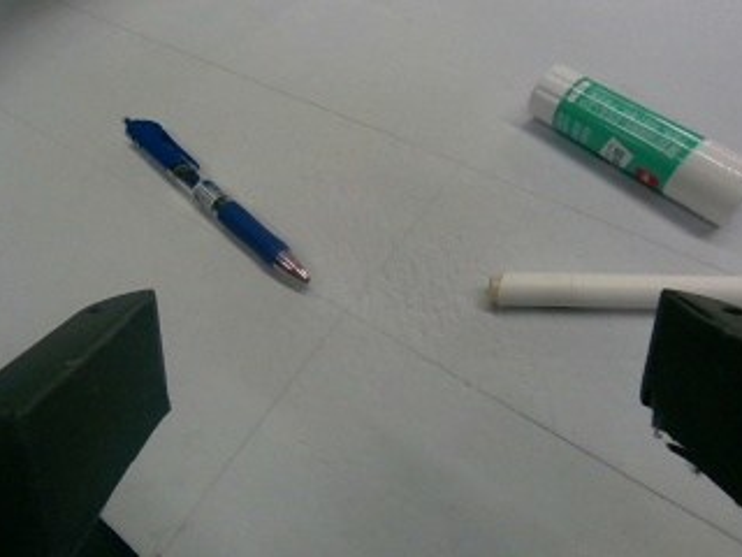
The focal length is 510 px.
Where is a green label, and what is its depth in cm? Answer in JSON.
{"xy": [629, 133], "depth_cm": 20.9}
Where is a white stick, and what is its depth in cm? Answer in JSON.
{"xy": [518, 288], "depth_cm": 18.9}
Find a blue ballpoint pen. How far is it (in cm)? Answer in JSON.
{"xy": [142, 131], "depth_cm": 26.0}
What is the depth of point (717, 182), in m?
0.191
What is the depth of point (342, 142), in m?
0.253
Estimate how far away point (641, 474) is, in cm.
16.2
